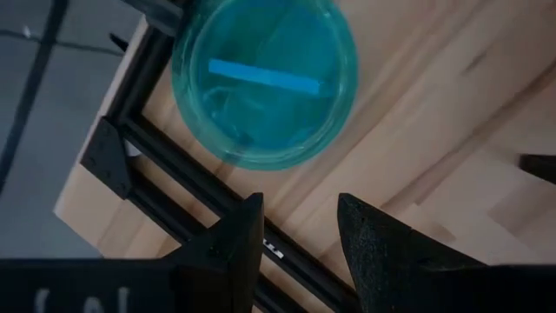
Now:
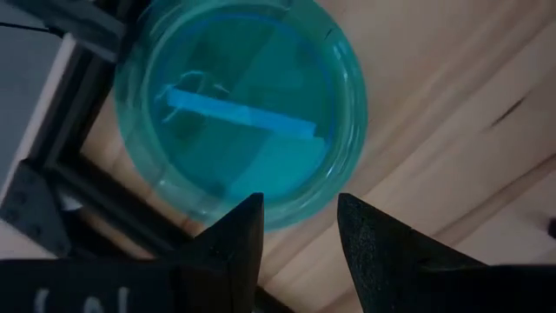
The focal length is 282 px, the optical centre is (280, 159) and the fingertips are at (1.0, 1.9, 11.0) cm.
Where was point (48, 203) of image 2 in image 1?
[118, 150]
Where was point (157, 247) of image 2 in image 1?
[198, 188]
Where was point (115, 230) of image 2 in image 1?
[166, 173]
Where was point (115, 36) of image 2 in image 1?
[176, 16]
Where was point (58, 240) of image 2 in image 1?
[122, 181]
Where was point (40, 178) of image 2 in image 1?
[114, 130]
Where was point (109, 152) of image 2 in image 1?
[165, 111]
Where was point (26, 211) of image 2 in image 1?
[101, 158]
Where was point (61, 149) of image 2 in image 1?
[130, 107]
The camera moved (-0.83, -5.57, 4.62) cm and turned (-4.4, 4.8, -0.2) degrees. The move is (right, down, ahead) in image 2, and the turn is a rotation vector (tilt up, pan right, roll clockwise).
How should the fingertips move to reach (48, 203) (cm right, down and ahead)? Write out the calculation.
In image 1: (118, 150)
Lens distortion: small
With the camera's turn undone = (118, 150) rotated by (4.4, -4.8, 0.2) degrees = (84, 126)
Parallax in y = 126 - 203 = -77 px
Pixels from centre = 126 - 159 = -33 px
Depth = (focal length * move down - pixels from centre * move ahead) / parallax = (282 * (-5.57) - (-33) * 4.62) / (-77) = (-1570.74 - (-152.46)) / (-77) = -1418.28 / (-77) = 18.4 cm
Right of the camera: about -15.4 cm
Down from the camera: about 2.9 cm
From the fingertips = (right, down, depth) - fingertips = (-15.4, 2.9, 18.4) - (1.0, 1.9, 11.0) = (-16.4, 1.0, 7.4) cm
Between the fingers? no
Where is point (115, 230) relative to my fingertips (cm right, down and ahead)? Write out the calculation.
In image 1: (166, 173)
Lens distortion: small
With the camera's turn undone = (166, 173) rotated by (4.4, -4.8, 0.2) degrees = (138, 151)
Parallax in y = 151 - 230 = -79 px
Pixels from centre = 151 - 159 = -8 px
Depth = (focal length * move down - pixels from centre * move ahead) / parallax = (282 * (-5.57) - (-8) * 4.62) / (-79) = (-1570.74 - (-36.96)) / (-79) = -1533.78 / (-79) = 19.4 cm
Right of the camera = (x - centre x) * depth / focal length = (115 - 280) * 19.4 / 282 = -11.4 cm
Down from the camera = (y - centre y) * depth / focal length = (230 - 159) * 19.4 / 282 = 4.9 cm
From the fingertips = (right, down, depth) - fingertips = (-11.4, 4.9, 19.4) - (1.0, 1.9, 11.0) = (-12.4, 3.0, 8.4) cm
Between the fingers? no
